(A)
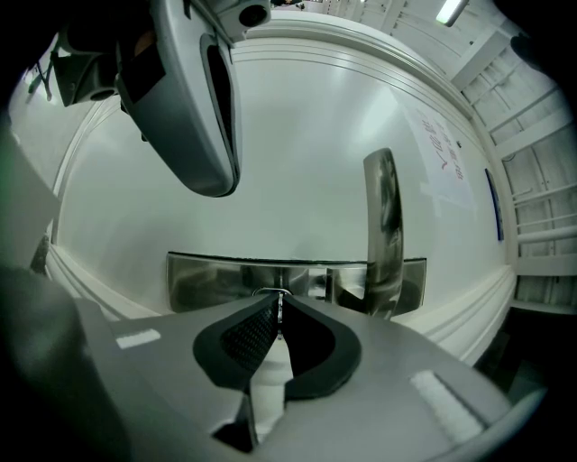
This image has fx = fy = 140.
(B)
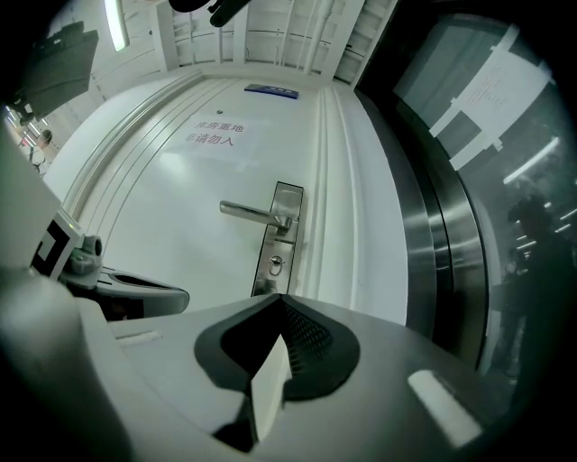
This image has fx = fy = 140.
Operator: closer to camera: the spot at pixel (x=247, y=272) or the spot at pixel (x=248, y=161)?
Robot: the spot at pixel (x=247, y=272)
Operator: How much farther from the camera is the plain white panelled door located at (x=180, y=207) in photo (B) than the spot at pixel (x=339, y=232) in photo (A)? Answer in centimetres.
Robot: 13.0 cm
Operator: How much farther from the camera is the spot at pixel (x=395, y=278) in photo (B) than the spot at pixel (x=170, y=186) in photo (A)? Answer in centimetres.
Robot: 12.1 cm
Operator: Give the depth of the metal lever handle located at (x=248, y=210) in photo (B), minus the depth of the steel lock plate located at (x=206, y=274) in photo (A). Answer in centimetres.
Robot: 10.3 cm
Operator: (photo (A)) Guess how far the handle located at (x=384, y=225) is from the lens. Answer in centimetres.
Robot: about 7.6 cm
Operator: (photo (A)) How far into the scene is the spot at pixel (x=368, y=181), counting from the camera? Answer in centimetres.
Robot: about 8.8 cm
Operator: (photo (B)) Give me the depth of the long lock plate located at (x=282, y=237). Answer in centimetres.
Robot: about 27.2 cm
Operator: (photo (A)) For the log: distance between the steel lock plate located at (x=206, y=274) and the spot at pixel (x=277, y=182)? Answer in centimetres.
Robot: about 12.1 cm
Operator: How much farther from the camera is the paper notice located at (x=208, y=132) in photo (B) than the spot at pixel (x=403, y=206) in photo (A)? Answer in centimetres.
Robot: 21.1 cm
